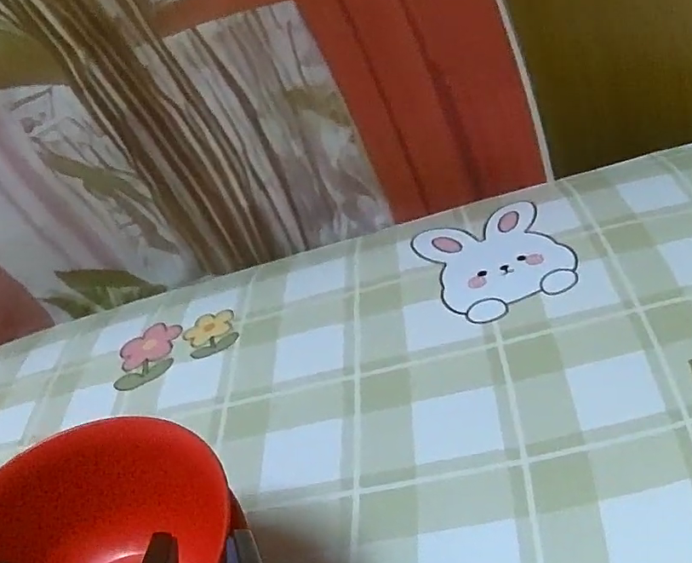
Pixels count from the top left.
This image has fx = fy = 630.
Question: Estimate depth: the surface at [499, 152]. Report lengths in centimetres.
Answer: 38.4 centimetres

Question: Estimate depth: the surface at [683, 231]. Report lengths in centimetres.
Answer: 29.0 centimetres

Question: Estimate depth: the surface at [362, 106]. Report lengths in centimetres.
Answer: 37.1 centimetres

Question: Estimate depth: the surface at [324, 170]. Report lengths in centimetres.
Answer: 40.1 centimetres

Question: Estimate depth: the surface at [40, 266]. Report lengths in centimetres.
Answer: 44.1 centimetres

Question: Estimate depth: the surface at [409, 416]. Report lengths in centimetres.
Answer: 26.2 centimetres

